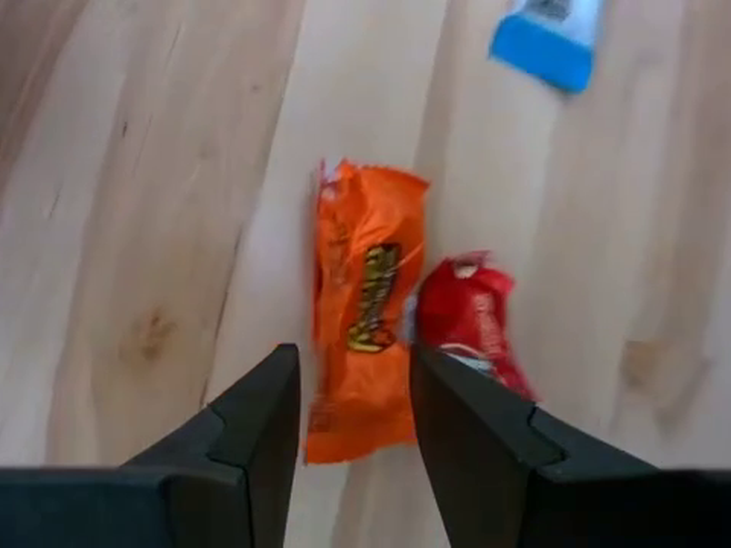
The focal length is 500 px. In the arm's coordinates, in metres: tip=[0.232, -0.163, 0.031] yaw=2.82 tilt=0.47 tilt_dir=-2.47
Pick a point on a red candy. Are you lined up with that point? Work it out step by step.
Red candy: at (468, 312)
Going straight down, the gripper lands at: (335, 356)
Offset right in the image ≈ 0.037 m
Offset up in the image ≈ 0.010 m
Image right, in the arm's axes = (cos(yaw), sin(yaw)) = (cos(2.82), sin(2.82)) = (-0.949, 0.316)
Image up, in the arm's axes = (-sin(yaw), cos(yaw)) = (-0.316, -0.949)
Move = offset right · image right + offset up · image up = 0.037 · (-0.949, 0.316) + 0.010 · (-0.316, -0.949) = (-0.038, 0.002) m
Goal = tip + move = (0.232, -0.163) + (-0.038, 0.002) = (0.194, -0.161) m
Distance to move = √((-0.038)² + 0.002²) = 0.038 m
Lined up (within 0.02 m)? 0.038 ≥ 0.02, so no
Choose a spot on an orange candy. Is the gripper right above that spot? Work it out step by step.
Orange candy: at (366, 335)
Going straight down, the gripper lands at: (335, 356)
Offset right in the image ≈ 0.008 m
Offset up in the image ≈ 0.005 m
Image right, in the arm's axes = (cos(yaw), sin(yaw)) = (cos(2.82), sin(2.82)) = (-0.949, 0.316)
Image up, in the arm's axes = (-sin(yaw), cos(yaw)) = (-0.316, -0.949)
Move = offset right · image right + offset up · image up = 0.008 · (-0.949, 0.316) + 0.005 · (-0.316, -0.949) = (-0.009, -0.002) m
Goal = tip + move = (0.232, -0.163) + (-0.009, -0.002) = (0.223, -0.165) m
Distance to move = √((-0.009)² + (-0.002)²) = 0.009 m
Lined up (within 0.02 m)? 0.009 < 0.02, so yes
